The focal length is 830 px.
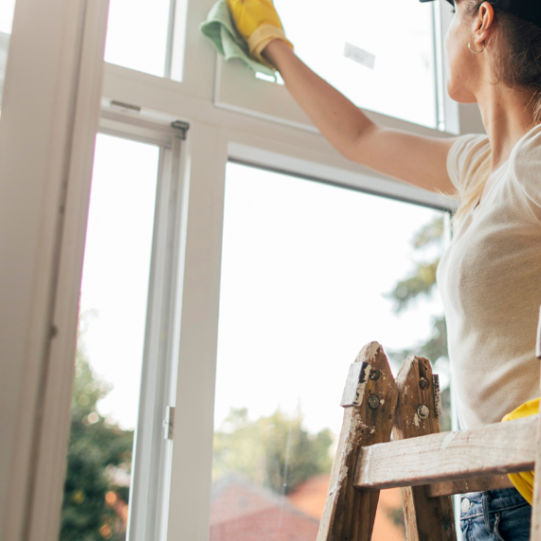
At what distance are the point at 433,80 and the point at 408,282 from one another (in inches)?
19.3

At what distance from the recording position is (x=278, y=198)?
155cm

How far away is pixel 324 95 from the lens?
1404 mm

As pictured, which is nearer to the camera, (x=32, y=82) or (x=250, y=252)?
(x=32, y=82)

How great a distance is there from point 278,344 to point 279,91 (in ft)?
1.50

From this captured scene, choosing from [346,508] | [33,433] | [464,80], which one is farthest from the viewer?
[464,80]

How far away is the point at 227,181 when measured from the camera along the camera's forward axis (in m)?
1.51

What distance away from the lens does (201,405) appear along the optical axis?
1.32m

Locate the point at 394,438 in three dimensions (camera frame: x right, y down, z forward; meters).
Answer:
(0.15, 0.20, 1.02)

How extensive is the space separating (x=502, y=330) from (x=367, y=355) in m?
0.16

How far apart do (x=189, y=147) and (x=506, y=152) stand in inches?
21.6

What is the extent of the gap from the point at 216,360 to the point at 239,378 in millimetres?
95

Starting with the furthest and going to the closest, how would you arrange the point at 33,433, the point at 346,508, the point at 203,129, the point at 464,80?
the point at 203,129, the point at 464,80, the point at 346,508, the point at 33,433

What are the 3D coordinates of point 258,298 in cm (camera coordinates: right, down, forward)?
(-2, 5, 149)

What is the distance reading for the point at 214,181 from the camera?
4.62 ft

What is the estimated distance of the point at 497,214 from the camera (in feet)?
3.19

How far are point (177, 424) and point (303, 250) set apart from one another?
0.42 metres

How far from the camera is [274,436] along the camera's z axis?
1442 mm

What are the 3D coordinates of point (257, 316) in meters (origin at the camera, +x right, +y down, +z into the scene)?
(-0.02, 0.08, 1.48)

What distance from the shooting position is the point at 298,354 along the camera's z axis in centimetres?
150

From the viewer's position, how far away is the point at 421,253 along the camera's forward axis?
66.8 inches

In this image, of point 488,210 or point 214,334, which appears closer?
point 488,210
